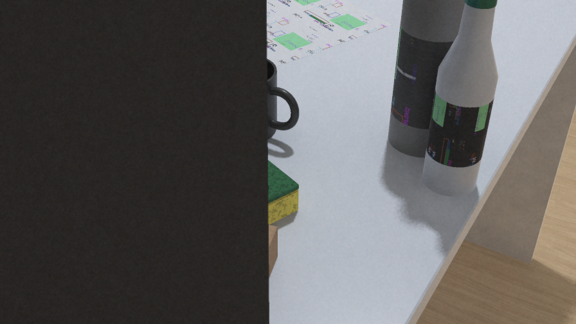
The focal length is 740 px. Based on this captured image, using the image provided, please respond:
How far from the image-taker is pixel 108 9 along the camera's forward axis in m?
0.246

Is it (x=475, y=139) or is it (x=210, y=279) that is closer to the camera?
(x=210, y=279)

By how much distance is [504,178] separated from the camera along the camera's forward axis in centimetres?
154.5

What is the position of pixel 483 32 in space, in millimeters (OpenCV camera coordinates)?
(187, -124, 702)

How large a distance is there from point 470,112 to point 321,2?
52.6cm

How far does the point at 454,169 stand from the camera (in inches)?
30.78

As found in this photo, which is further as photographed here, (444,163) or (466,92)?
(444,163)

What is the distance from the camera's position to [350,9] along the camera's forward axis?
46.53 inches

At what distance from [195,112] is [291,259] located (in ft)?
1.599

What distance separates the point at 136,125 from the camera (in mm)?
270

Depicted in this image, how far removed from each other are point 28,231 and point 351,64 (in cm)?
73.6

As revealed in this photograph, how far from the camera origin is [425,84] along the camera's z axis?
80.3 centimetres

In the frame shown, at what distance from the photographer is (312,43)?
1.087 meters

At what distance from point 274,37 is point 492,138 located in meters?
0.373

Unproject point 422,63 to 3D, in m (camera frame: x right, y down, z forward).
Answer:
(0.144, -0.105, 0.791)

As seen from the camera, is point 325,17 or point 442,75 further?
point 325,17

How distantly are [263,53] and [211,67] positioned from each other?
20 millimetres

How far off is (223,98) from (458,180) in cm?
58.9

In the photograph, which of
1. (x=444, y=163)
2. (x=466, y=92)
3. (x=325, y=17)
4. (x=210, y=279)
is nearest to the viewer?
(x=210, y=279)

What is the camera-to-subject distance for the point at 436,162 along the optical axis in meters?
0.789

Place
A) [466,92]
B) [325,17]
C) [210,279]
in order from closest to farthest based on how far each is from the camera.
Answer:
[210,279]
[466,92]
[325,17]

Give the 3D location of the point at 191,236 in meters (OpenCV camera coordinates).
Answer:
(-0.038, 0.029, 0.289)

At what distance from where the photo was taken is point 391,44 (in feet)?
3.565
